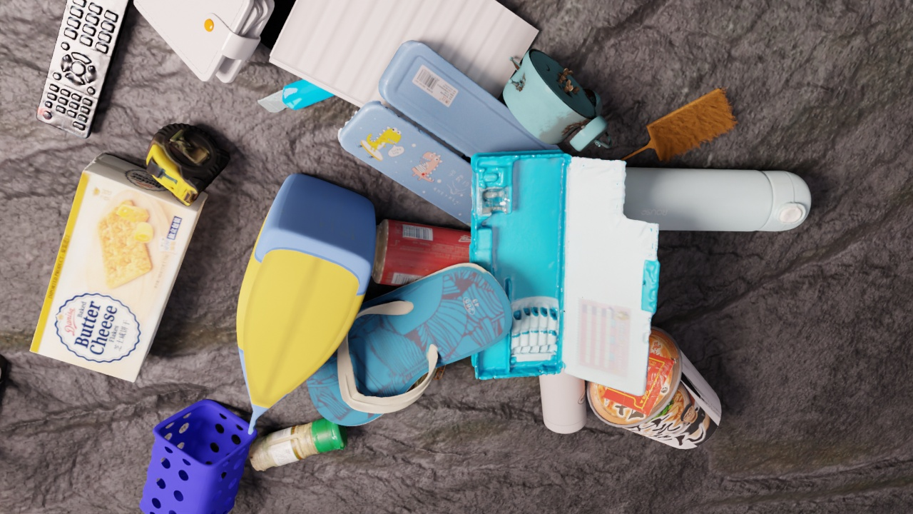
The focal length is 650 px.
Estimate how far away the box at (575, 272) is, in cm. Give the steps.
Edge pixels: (559, 151), (559, 373)
Actual size ~ 21.3 cm
Size in pixels = 373 - 151 = 222 px
Depth = focal length * actual size / size in pixels = 650 * 21.3 / 222 = 62.4 cm
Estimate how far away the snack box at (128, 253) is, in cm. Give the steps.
Edge pixels: (144, 169), (70, 364)
Actual size ~ 20.6 cm
Size in pixels = sqrt((144 - 70)**2 + (364 - 169)**2) = 209 px
Depth = focal length * actual size / size in pixels = 650 * 20.6 / 209 = 64.1 cm
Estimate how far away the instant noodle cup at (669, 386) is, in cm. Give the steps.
Edge pixels: (649, 335), (720, 420)
Actual size ~ 13.0 cm
Size in pixels = sqrt((720 - 649)**2 + (420 - 335)**2) = 111 px
Depth = focal length * actual size / size in pixels = 650 * 13.0 / 111 = 76.1 cm
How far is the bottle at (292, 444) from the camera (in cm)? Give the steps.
Edge pixels: (249, 456), (345, 430)
Actual size ~ 11.7 cm
Size in pixels = sqrt((345 - 249)**2 + (456 - 430)**2) = 99 px
Depth = focal length * actual size / size in pixels = 650 * 11.7 / 99 = 76.8 cm
